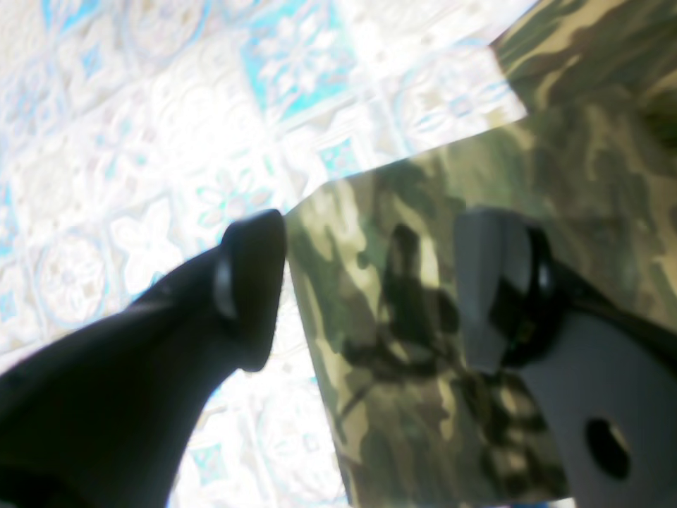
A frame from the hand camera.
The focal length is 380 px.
Input: The spot at pixel (143, 80) farther than the spot at pixel (652, 99) by? Answer in a sentence.
Output: The distance from the camera to the spot at pixel (143, 80) exceeds that to the spot at pixel (652, 99) by 5.9 in.
Input: The spot at pixel (61, 141) farther than the spot at pixel (626, 63) by? Answer in a sentence.
Output: The distance from the camera to the spot at pixel (61, 141) exceeds that to the spot at pixel (626, 63) by 7.1 in.
Input: The spot at pixel (62, 216) farther than the spot at pixel (552, 53) by? Answer in a sentence.
Output: The distance from the camera to the spot at pixel (62, 216) exceeds that to the spot at pixel (552, 53) by 6.3 in.
Input: I want to know how far the spot at pixel (545, 92) is from the camera. Answer in a sentence.
Output: The range from the camera to the spot at pixel (545, 92) is 8.7 in.
Input: How far is the spot at pixel (143, 80) to the spot at pixel (62, 216)? Answer in a sentence.
Output: Measured in 3D, the distance from the spot at pixel (143, 80) to the spot at pixel (62, 216) is 5.8 in.
Input: How far apart are the spot at pixel (545, 92) and the spot at pixel (626, 63) in real space, point to point? Answer in a sentence.
Output: A straight line from the spot at pixel (545, 92) to the spot at pixel (626, 63) would be 1.8 in long.
Input: Please give distance of the spot at pixel (652, 99) from the spot at pixel (61, 141). Answer in a sentence.
Output: The spot at pixel (652, 99) and the spot at pixel (61, 141) are 18.5 in apart.
